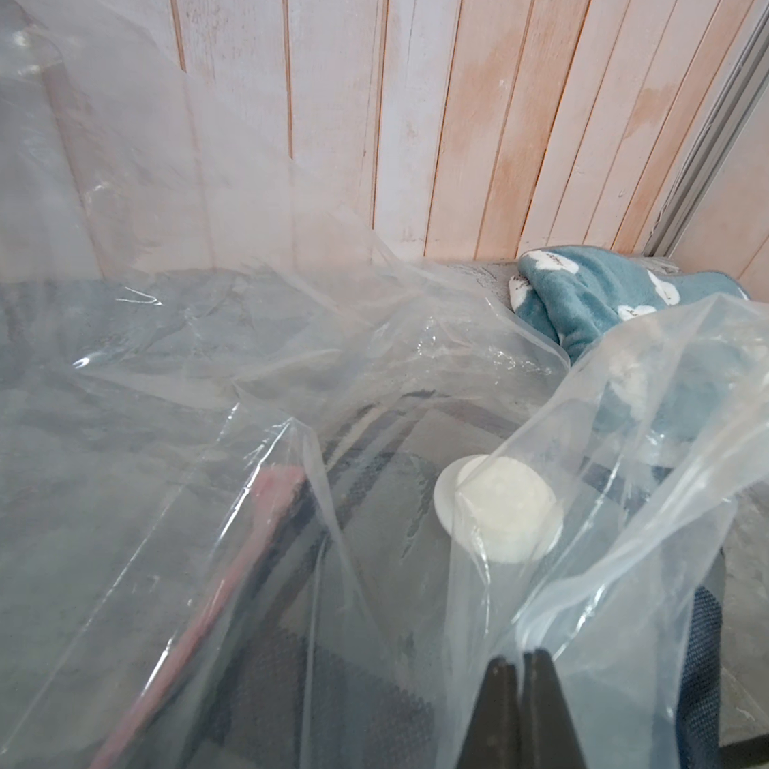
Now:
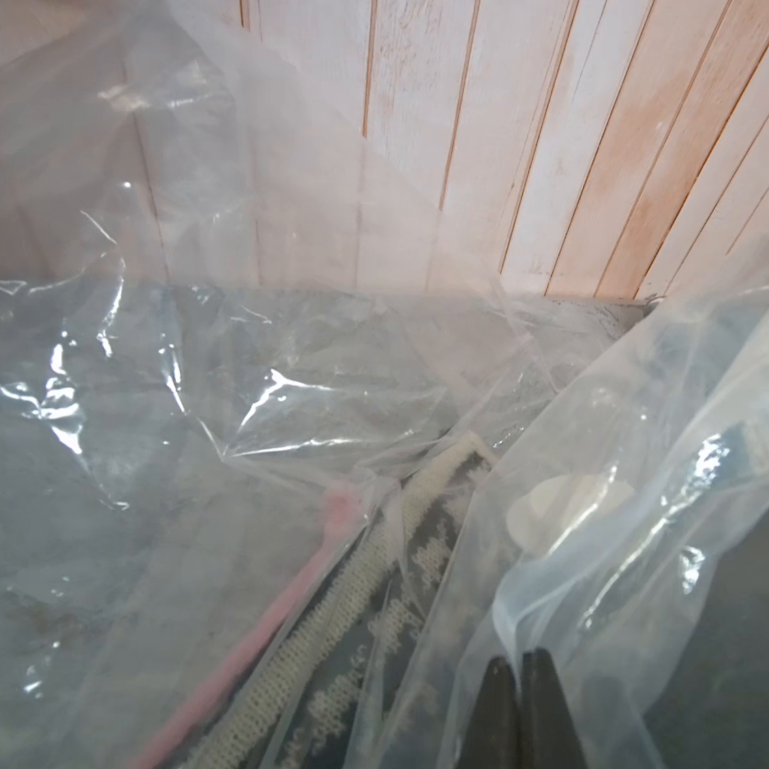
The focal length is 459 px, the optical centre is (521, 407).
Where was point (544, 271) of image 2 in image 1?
[417, 238]
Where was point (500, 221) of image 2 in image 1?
[359, 190]
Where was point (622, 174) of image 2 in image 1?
[476, 133]
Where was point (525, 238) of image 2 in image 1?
[389, 206]
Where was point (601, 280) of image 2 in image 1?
[478, 242]
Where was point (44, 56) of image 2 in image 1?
out of view
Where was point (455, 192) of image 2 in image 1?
[304, 163]
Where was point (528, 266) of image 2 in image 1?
[399, 234]
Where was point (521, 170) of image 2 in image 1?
[369, 136]
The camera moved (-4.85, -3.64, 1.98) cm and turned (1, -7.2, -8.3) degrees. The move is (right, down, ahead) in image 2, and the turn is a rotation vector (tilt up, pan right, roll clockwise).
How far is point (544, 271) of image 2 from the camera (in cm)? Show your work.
Same point in image 1: (417, 238)
Lens distortion: small, but non-square pixels can throw off triangulation
Depth by eye ~ 48.5 cm
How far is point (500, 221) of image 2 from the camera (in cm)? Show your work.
Same point in image 1: (359, 190)
Lens distortion: small, but non-square pixels can throw off triangulation
Depth by eye ~ 42.5 cm
